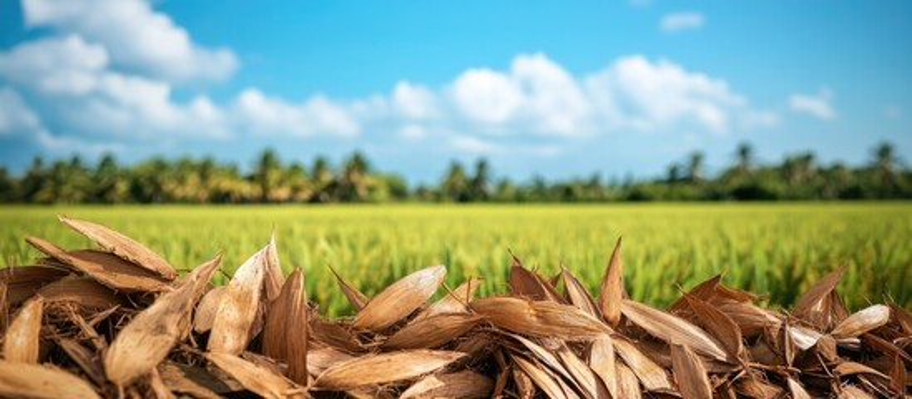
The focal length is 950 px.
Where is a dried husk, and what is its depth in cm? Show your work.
Pixel: (386, 368)
Opposite edges: (316, 381), (464, 354)
Size in pixels = sqrt((464 - 316)**2 + (381 - 354)**2) = 150 px
True size ~ 14.0 cm
Depth = focal length * true size / size in pixels = 950 * 14.0 / 150 = 88.7 cm
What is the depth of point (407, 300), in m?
0.987
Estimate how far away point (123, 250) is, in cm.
97.5
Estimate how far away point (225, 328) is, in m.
0.887
